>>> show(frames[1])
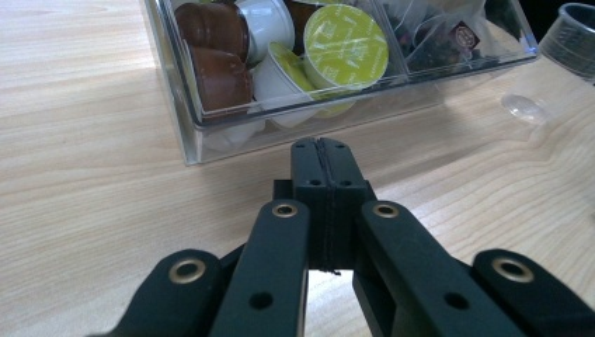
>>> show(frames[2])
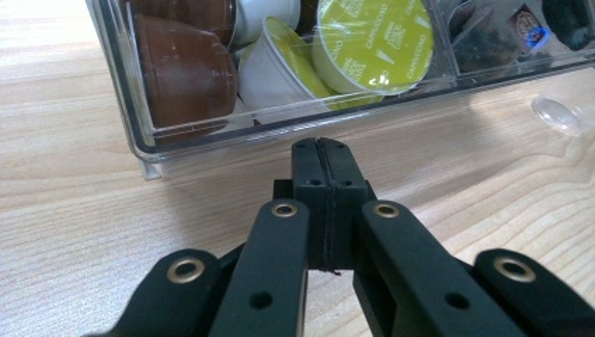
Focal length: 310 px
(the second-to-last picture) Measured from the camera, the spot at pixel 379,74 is 180 mm away.
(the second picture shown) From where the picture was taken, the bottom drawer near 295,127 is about 102 mm away.
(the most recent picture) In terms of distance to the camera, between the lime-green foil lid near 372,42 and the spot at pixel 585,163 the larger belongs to the spot at pixel 585,163.
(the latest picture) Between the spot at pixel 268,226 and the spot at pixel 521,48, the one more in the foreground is the spot at pixel 268,226.
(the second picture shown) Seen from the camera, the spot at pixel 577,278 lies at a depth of 183 mm.
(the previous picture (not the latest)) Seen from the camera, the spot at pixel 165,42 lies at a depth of 153 mm.
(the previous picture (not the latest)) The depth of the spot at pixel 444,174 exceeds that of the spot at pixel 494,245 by 35 mm.
